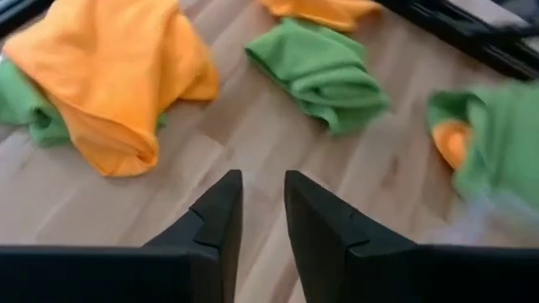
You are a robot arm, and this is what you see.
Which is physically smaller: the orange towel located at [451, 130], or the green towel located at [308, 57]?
orange towel
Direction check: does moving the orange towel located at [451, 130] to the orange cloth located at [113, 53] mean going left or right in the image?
left
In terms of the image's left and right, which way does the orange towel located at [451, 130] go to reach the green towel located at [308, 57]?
left
